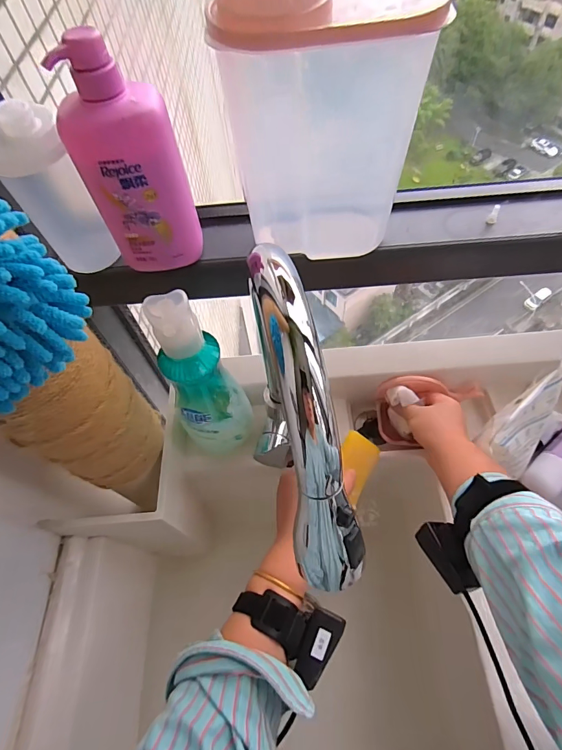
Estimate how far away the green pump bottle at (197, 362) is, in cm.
46.3
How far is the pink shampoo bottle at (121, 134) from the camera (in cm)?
36.4
